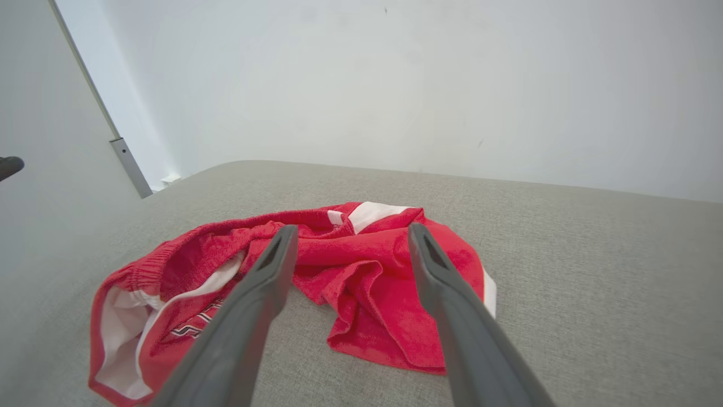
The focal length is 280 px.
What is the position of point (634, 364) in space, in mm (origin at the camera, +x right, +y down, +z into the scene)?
(159, 94, 152)

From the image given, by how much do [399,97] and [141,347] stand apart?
1.790 feet

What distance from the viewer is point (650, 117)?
0.40 meters

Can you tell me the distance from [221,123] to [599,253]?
936 mm

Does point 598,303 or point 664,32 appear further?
point 664,32

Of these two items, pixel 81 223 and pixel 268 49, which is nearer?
pixel 268 49

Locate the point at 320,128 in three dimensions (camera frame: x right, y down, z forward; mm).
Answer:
(-100, -187, 689)

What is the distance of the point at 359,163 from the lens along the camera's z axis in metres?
0.68

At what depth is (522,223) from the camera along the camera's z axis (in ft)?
0.92

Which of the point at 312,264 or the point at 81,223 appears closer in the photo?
the point at 312,264

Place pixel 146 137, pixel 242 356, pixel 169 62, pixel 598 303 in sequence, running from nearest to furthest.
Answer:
pixel 242 356
pixel 598 303
pixel 169 62
pixel 146 137

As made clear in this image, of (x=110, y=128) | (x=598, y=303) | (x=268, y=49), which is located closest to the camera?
(x=598, y=303)

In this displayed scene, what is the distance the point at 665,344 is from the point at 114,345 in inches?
13.68

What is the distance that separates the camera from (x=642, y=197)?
313mm

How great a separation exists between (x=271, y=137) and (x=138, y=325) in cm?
65.8

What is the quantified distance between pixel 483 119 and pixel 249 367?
0.55 metres

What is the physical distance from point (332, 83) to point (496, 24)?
0.33 meters

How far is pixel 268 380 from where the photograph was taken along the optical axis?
0.18 meters

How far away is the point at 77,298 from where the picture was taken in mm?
274

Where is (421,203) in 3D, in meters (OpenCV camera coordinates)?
(0.072, 0.001, 0.331)

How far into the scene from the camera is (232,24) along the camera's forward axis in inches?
26.09

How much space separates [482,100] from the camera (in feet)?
1.64

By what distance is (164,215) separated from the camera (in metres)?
0.40
